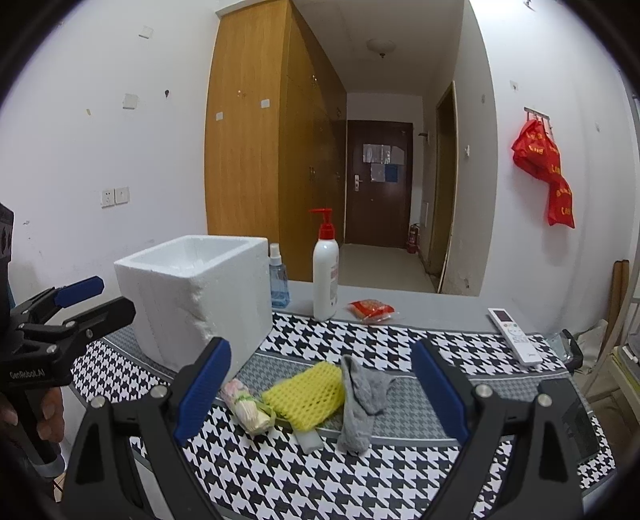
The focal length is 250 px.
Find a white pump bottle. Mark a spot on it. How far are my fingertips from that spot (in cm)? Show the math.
Where the fingertips would meet: at (322, 339), depth: about 12.9 cm
White pump bottle: at (326, 276), depth: about 41.5 cm
Forward = object depth - fingertip depth = 41.5 - 12.9 = 28.6 cm
Right of the fingertips: about 1.0 cm
Down from the fingertips: about -2.9 cm
Distance = sqrt(forward^2 + right^2 + down^2) = sqrt(28.6^2 + 1.0^2 + (-2.9)^2) = 28.8 cm
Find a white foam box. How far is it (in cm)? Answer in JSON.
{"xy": [196, 296], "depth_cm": 22.3}
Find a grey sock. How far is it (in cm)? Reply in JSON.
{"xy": [364, 400], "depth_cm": 23.4}
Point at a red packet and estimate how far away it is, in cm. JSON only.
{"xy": [372, 310], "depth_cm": 43.5}
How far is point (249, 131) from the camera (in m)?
1.33
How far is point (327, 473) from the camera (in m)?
0.17
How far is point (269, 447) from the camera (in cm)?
20.2
